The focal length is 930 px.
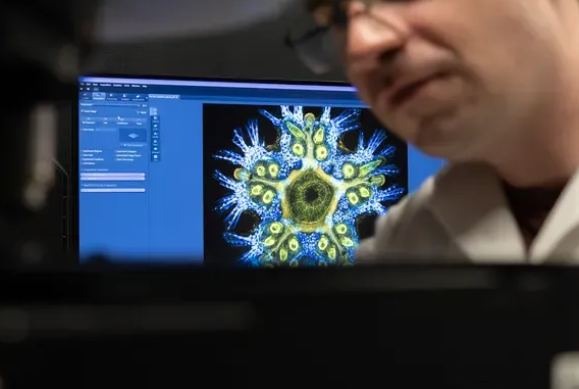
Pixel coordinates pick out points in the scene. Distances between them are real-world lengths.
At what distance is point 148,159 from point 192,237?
11 centimetres

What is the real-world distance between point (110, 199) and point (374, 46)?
19.8 inches

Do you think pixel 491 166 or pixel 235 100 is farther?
pixel 235 100

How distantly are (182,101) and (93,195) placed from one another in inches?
6.4

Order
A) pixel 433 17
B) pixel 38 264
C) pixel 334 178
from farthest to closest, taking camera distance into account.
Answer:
pixel 334 178 → pixel 433 17 → pixel 38 264

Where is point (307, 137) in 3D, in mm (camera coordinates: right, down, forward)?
(22, -71, 1148)

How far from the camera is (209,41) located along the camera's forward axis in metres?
0.86

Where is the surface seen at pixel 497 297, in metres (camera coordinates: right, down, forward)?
(0.08, 0.04, 0.36)

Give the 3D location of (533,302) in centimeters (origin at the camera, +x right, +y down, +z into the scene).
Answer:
(10, 4, 36)

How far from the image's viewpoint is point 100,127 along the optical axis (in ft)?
3.63

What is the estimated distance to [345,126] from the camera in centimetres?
115

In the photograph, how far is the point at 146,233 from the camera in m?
1.14

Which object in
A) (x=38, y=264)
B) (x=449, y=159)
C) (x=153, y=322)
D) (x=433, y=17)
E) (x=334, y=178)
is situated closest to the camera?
(x=153, y=322)

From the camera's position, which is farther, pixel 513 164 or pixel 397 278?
pixel 513 164

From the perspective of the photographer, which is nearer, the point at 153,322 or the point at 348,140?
the point at 153,322

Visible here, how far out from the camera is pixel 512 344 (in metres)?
0.36

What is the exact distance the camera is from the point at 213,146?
1.17 metres

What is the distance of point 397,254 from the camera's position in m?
0.90

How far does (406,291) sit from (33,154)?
0.52ft

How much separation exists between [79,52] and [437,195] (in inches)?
21.4

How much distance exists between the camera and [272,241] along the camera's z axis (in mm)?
1109

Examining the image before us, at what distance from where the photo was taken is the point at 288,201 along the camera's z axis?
1.10 m

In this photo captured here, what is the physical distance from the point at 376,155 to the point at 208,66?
23 cm
